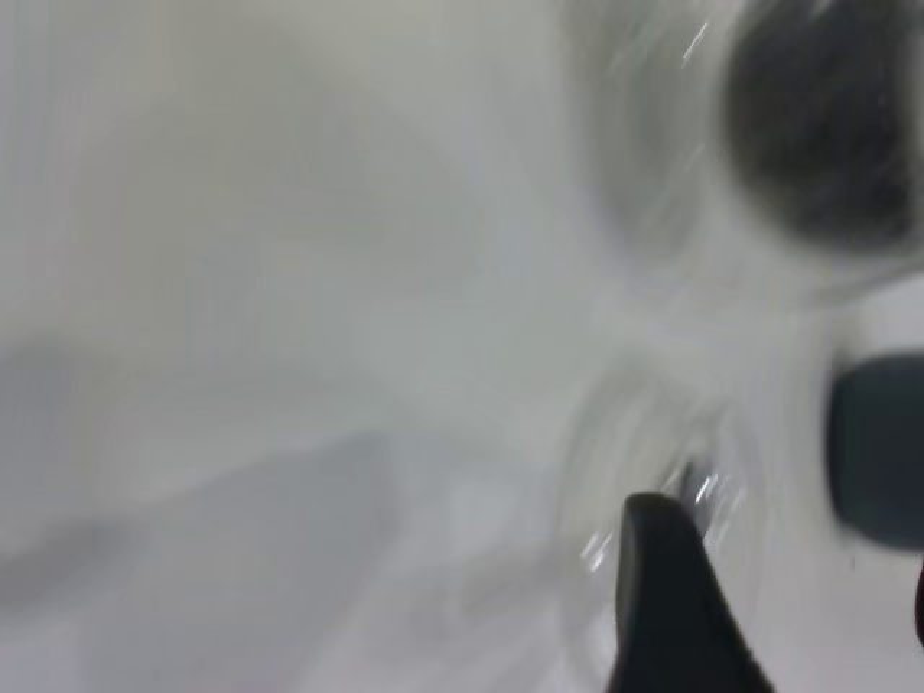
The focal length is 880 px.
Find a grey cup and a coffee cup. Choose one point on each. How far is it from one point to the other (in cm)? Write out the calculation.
Grey cup: pixel (878, 448), depth ≈ 38.6 cm
Coffee cup: pixel (823, 130), depth ≈ 20.3 cm
Gap across the image ≈ 13.2 cm
Depth gap = 38.6 - 20.3 = 18.3 cm
Distance = √(gap across the image² + depth gap²) = √(13.2² + 18.3²) = 22.6 cm
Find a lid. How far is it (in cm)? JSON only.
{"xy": [657, 448], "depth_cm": 25.9}
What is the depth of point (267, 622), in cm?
14.5
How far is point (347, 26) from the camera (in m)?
0.154
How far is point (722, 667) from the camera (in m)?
0.082
